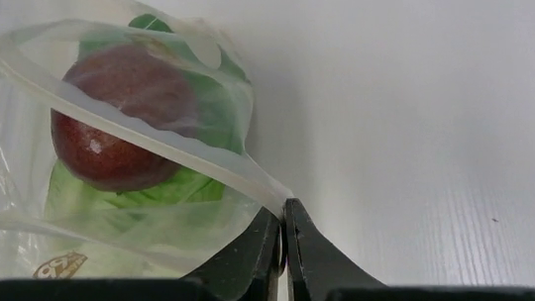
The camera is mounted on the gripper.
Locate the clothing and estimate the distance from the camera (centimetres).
I can't see the clothing here.
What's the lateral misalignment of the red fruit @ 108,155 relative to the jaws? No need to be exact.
8 centimeters to the left
